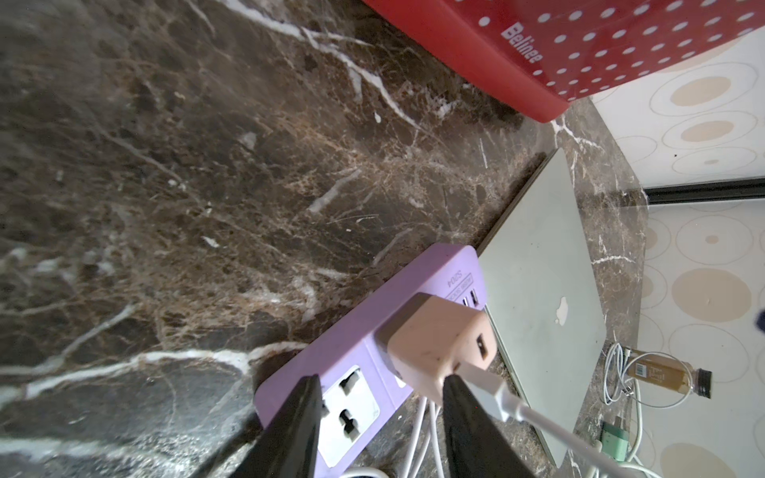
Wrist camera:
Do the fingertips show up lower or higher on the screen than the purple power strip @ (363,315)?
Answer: lower
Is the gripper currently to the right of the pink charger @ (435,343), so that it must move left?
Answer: no
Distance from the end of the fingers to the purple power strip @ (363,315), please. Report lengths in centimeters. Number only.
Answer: 6.0
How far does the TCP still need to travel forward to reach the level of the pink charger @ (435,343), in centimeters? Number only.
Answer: 2.5
